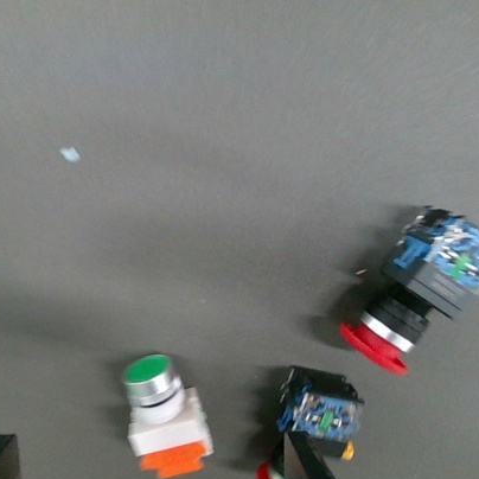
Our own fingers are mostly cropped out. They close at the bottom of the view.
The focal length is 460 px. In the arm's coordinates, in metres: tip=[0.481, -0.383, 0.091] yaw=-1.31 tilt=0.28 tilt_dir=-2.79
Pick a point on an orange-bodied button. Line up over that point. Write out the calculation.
Orange-bodied button: at (168, 409)
Spot straight below the gripper: (158, 340)
Offset right in the picture ~ 0.006 m
Offset up in the picture ~ -0.025 m
Picture right, in the arm's axes = (cos(yaw), sin(yaw)) = (cos(-1.31), sin(-1.31)) = (0.258, -0.966)
Picture up, in the arm's axes = (-sin(yaw), cos(yaw)) = (0.966, 0.258)
Move = offset right * picture right + offset up * picture up = 0.006 * (0.258, -0.966) + (-0.025) * (0.966, 0.258) = (-0.023, -0.012) m
New position = tip + move = (0.481, -0.383) + (-0.023, -0.012) = (0.458, -0.395) m
Distance to move = sqrt((-0.023)**2 + (-0.012)**2) = 0.026 m
Lined up before the move (within 0.02 m)? 0.026 >= 0.02, so no
